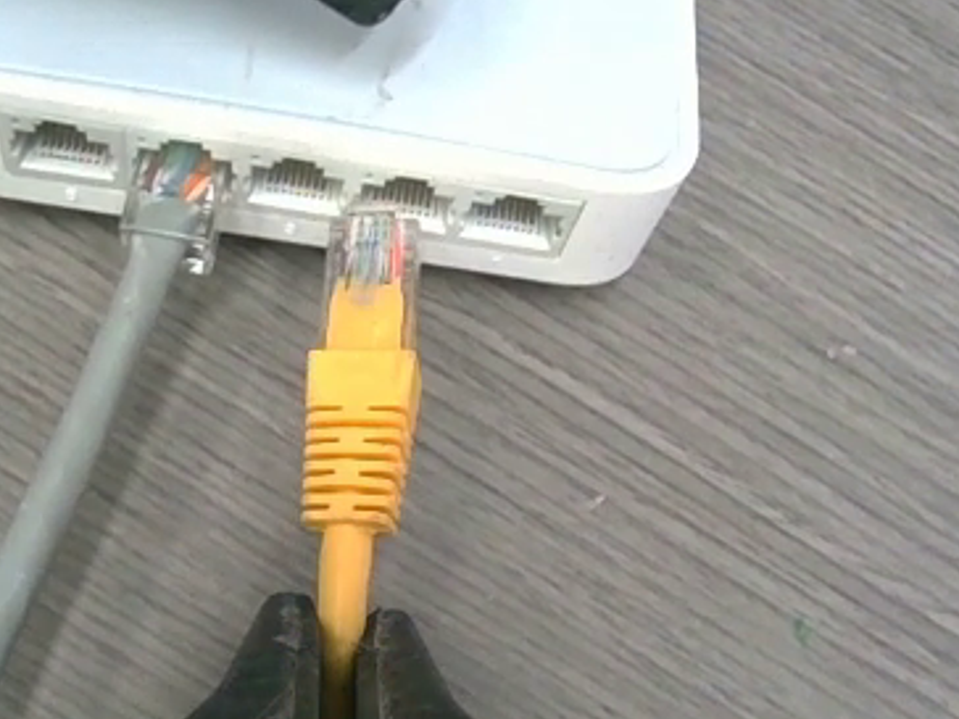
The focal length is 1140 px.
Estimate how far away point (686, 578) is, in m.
0.162
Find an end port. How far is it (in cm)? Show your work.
Location: (56, 154)
Edge pixels: (15, 144), (116, 159)
Size in pixels = sqrt((116 - 15)^2 + (159 - 144)^2) = 102 px
Real size: about 1.4 cm
Depth = focal length * real size / size in pixels = 1140 * 1.4 / 102 = 15.6 cm
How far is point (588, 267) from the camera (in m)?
0.160
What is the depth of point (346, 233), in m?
0.138
